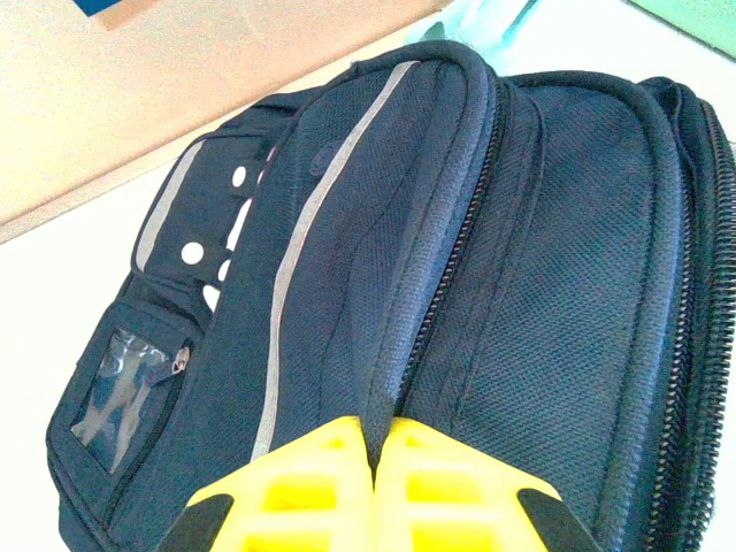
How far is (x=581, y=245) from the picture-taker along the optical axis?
107 mm

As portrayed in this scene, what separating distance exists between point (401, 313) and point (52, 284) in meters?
0.467

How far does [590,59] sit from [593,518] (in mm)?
434

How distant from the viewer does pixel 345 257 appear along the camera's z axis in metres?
0.145

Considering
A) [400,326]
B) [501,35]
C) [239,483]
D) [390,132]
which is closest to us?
[239,483]

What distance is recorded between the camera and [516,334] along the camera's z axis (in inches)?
4.04

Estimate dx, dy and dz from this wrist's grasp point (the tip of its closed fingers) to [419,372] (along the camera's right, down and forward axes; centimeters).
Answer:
(1.0, -1.3, 0.7)

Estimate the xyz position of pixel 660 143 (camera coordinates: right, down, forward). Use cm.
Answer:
(7.0, -3.2, 10.8)

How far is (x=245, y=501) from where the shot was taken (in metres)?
0.062

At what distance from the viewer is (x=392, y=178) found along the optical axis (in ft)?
0.458

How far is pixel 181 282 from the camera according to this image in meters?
0.318

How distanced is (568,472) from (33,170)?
21.11 inches

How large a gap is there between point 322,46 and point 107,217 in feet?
0.914

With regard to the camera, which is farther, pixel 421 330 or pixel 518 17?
pixel 518 17

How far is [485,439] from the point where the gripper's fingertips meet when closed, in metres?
0.023

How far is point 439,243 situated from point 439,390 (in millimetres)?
32

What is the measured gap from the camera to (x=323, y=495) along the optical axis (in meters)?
0.067

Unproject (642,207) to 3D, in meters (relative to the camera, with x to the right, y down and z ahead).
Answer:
(0.064, -0.016, 0.105)

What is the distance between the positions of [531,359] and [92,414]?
0.309 meters

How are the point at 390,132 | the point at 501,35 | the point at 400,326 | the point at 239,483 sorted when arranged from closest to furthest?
the point at 239,483, the point at 400,326, the point at 390,132, the point at 501,35

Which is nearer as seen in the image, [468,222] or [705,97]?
[468,222]

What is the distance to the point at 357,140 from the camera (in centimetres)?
15.6

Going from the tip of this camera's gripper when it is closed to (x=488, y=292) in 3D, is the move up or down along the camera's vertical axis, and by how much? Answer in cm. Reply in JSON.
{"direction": "up", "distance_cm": 3.1}

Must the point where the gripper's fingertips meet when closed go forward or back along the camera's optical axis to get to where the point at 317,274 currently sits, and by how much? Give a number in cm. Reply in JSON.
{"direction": "forward", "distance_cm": 5.9}

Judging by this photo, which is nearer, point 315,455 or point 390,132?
point 315,455

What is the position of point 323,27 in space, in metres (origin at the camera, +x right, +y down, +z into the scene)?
(-0.044, -0.245, 0.443)

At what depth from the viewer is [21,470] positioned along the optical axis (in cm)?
38.3
